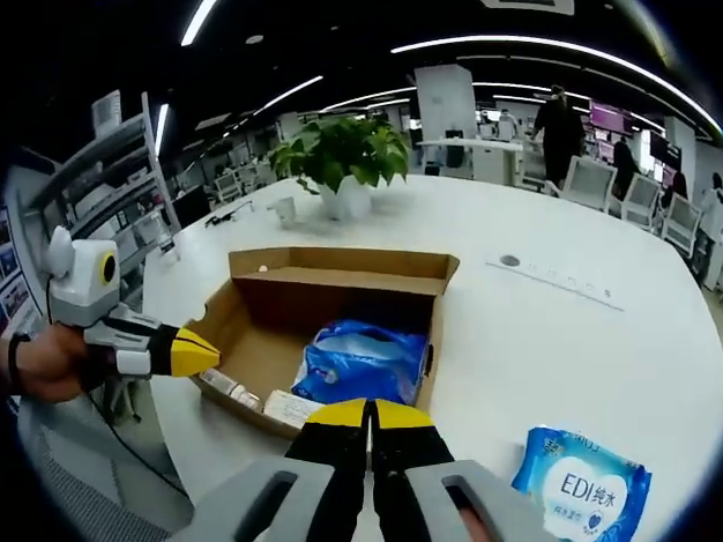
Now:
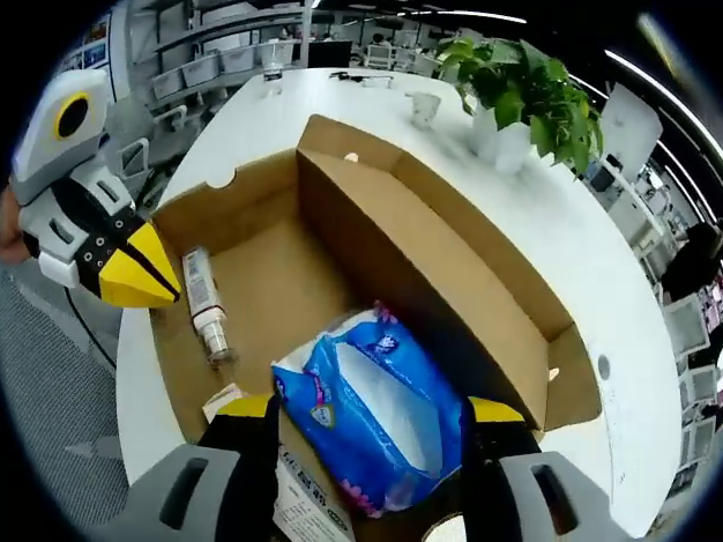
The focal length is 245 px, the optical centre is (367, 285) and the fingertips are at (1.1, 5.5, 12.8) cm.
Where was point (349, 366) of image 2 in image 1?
[327, 347]
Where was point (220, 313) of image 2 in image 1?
[242, 387]
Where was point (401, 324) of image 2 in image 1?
[341, 320]
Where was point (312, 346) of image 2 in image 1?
[305, 361]
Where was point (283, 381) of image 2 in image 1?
[302, 387]
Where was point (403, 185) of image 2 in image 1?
[304, 268]
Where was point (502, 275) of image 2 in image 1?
[390, 270]
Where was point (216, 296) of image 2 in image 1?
[234, 381]
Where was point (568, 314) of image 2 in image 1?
[441, 254]
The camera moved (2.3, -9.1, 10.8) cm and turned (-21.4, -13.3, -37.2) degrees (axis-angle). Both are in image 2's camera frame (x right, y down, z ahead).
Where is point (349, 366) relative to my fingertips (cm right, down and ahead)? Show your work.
In image 1: (327, 347)
Lens distortion: small
Corrected for the turn = (327, 347) rotated by (21.4, 13.3, 37.2) degrees = (381, 242)
Shift in y = 242 - 366 = -124 px
Pixels from centre = 242 - 285 = -43 px
Depth = (focal length × move down - pixels from centre × move ahead) / shift = (245 × (-9.1) - (-43) × 10.8) / (-124) = (-2229.5 - (-464.4)) / (-124) = -1765.1 / (-124) = 14.2 cm
Right of the camera ≈ -1.1 cm
Down from the camera ≈ 4.9 cm
From the fingertips = (right, down, depth) - fingertips = (-1.1, 4.9, 14.2) - (1.1, 5.5, 12.8) = (-2.2, -0.6, 1.4) cm
Is that point where the fingertips would close? no
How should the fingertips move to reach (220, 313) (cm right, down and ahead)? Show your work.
In image 1: (242, 387)
Lens distortion: large, but it has little effect on this depth
Corrected for the turn = (242, 387) rotated by (21.4, 13.3, 37.2) degrees = (302, 224)
Shift in y = 224 - 313 = -89 px
Pixels from centre = 224 - 285 = -61 px
Depth = (focal length × move down - pixels from centre × move ahead) / shift = (245 × (-9.1) - (-61) × 10.8) / (-89) = (-2229.5 - (-658.8)) / (-89) = -1570.7 / (-89) = 17.6 cm
Right of the camera ≈ -12.3 cm
Down from the camera ≈ 2.3 cm
From the fingertips = (right, down, depth) - fingertips = (-12.3, 2.3, 17.6) - (1.1, 5.5, 12.8) = (-13.4, -3.2, 4.8) cm
Is that point where the fingertips would close? no
